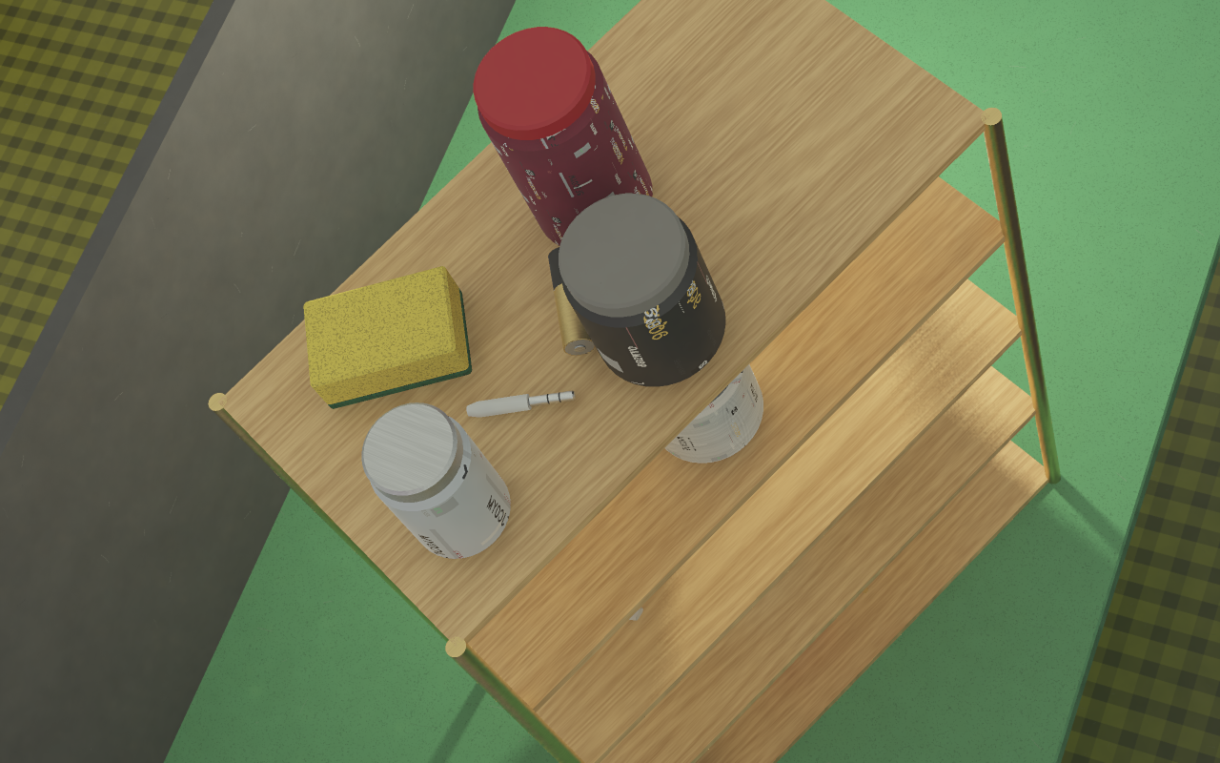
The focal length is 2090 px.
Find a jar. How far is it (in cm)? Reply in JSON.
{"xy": [641, 290], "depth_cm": 121.0}
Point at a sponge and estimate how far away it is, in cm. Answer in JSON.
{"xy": [387, 338], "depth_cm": 132.6}
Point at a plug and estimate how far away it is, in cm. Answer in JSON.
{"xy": [516, 403], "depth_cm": 131.3}
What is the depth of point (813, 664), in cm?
182.0
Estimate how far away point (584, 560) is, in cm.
142.9
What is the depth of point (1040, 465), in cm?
184.5
